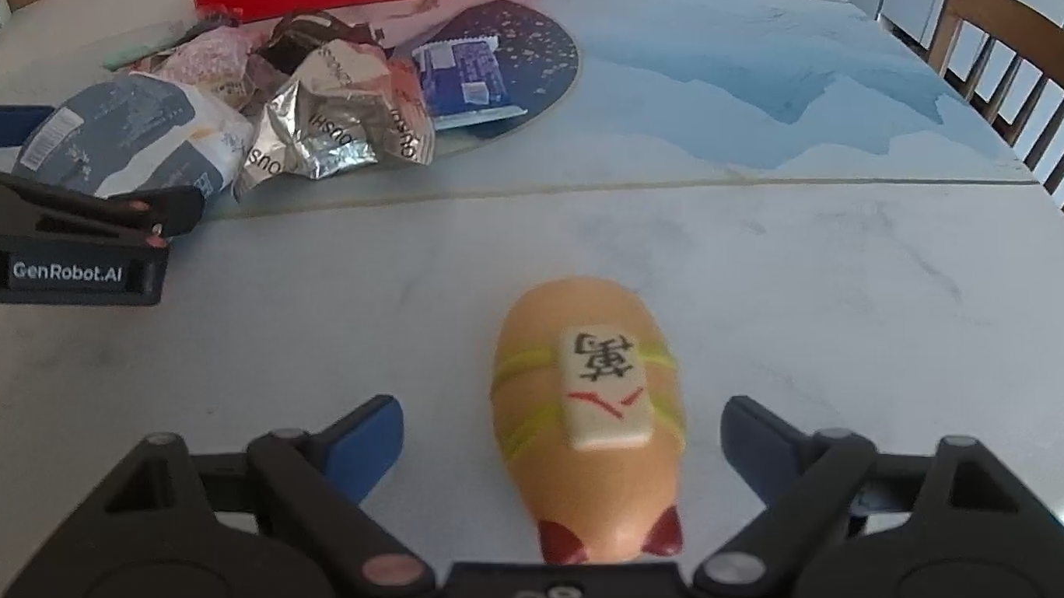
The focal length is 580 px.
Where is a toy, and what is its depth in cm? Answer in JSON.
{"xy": [586, 373], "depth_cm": 12.4}
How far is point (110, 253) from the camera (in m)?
0.12
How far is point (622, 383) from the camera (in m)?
0.12
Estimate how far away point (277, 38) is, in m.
0.26
